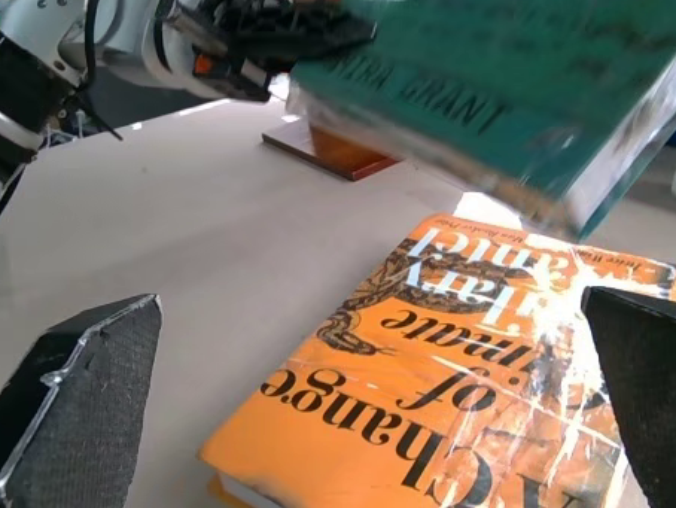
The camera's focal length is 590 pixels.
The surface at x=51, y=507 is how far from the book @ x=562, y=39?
0.211 m
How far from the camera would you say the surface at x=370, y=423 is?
0.253 m
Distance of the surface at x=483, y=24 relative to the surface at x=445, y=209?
0.225 m
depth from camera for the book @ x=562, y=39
0.209 m
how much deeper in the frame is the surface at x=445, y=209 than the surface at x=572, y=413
0.205 m
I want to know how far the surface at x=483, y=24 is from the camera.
0.234 m
